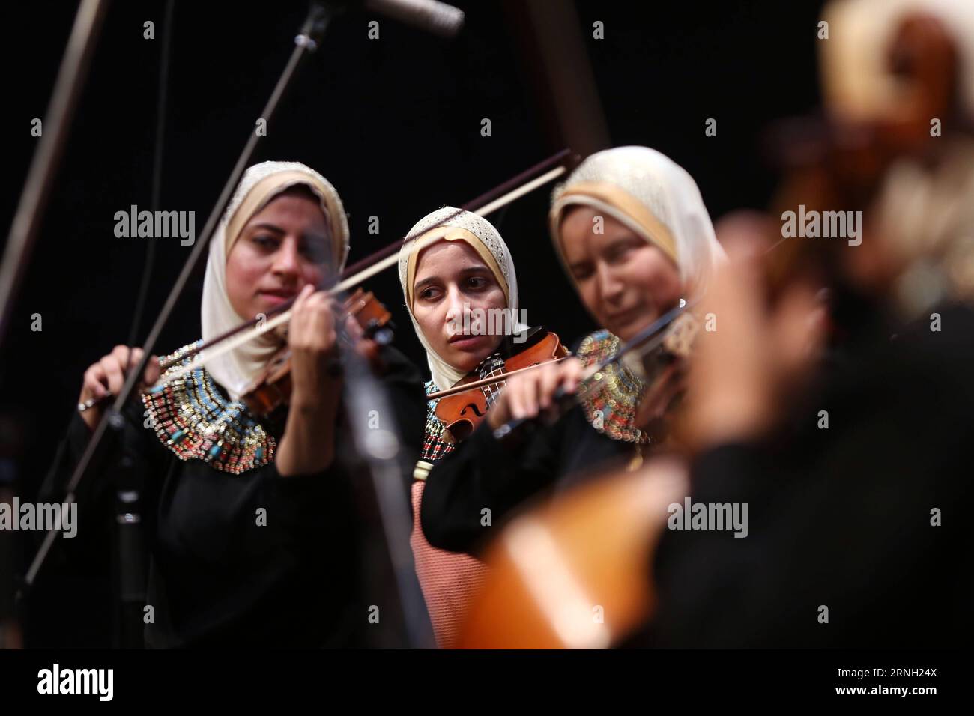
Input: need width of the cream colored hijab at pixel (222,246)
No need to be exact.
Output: approx. 0.2 m
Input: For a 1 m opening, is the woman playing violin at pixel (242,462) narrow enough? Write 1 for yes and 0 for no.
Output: 1
